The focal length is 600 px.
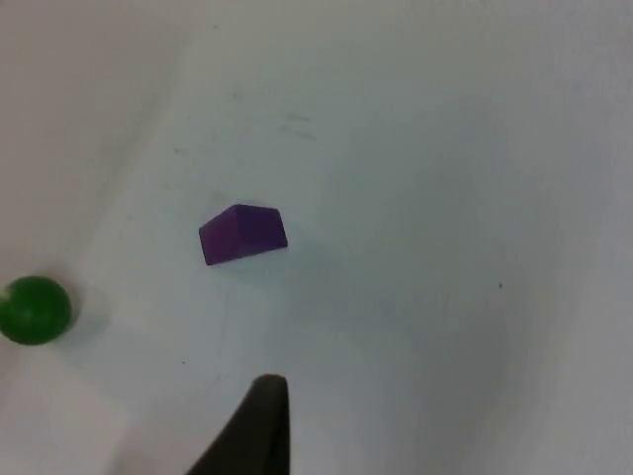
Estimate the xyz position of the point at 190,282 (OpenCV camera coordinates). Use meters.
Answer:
(-0.086, 0.019, 0.413)

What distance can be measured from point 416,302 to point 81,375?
0.744 ft

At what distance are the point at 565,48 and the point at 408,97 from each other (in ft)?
0.45

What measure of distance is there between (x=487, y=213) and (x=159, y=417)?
0.27 metres

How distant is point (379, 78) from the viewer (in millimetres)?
469

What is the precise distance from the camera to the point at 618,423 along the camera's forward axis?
0.40m

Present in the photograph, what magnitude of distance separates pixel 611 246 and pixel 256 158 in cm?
26.4

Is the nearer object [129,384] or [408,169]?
[129,384]

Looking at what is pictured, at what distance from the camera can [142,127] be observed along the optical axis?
0.45 metres

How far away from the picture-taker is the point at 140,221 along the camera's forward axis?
0.42 m

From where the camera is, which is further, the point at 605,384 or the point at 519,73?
the point at 519,73

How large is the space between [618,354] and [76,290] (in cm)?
36.9

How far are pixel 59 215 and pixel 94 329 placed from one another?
0.282ft

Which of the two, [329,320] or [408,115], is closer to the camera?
[329,320]

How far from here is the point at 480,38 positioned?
0.48 metres

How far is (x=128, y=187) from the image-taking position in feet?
1.42

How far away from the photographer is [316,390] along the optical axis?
39.6cm

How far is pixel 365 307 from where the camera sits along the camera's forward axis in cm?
41.5

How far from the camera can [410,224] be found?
1.426 ft

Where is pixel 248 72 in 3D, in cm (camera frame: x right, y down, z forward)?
(-5.1, -14.0, 46.5)

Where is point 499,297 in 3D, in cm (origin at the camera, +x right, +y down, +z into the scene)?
(12.9, 3.0, 42.2)
